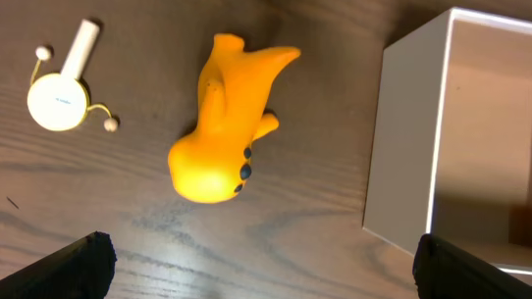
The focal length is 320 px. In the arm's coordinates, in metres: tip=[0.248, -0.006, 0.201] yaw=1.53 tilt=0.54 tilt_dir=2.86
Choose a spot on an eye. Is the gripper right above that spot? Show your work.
Eye: at (244, 171)
Where the gripper would land: (230, 192)
Gap right in the image ≈ 0.010 m
Gap up in the image ≈ 0.017 m
Image right, in the arm's axes = (cos(yaw), sin(yaw)) = (cos(1.53), sin(1.53)) = (0.041, 0.999)
Image up, in the arm's axes = (-sin(yaw), cos(yaw)) = (-0.999, 0.041)
Move = gap right × image right + gap up × image up = 0.010 × (0.041, 0.999) + 0.017 × (-0.999, 0.041) = (-0.017, 0.011) m
Goal = tip + move = (0.248, -0.006) + (-0.017, 0.011) = (0.231, 0.005) m
Length of the move = √((-0.017)² + 0.011²) = 0.02025 m
Lined up (within 0.02 m)? 0.02025 ≥ 0.02, so no
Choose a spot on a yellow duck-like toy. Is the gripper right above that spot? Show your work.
Yellow duck-like toy: at (210, 155)
Where the gripper would land: (230, 192)
Gap right in the image ≈ -0.016 m
Gap up in the image ≈ 0.029 m
Image right, in the arm's axes = (cos(yaw), sin(yaw)) = (cos(1.53), sin(1.53)) = (0.041, 0.999)
Image up, in the arm's axes = (-sin(yaw), cos(yaw)) = (-0.999, 0.041)
Move = gap right × image right + gap up × image up = -0.016 × (0.041, 0.999) + 0.029 × (-0.999, 0.041) = (-0.030, -0.015) m
Goal = tip + move = (0.248, -0.006) + (-0.030, -0.015) = (0.218, -0.021) m
Length of the move = √((-0.030)² + (-0.015)²) = 0.034 m
Lined up (within 0.02 m)? 0.034 ≥ 0.02, so no
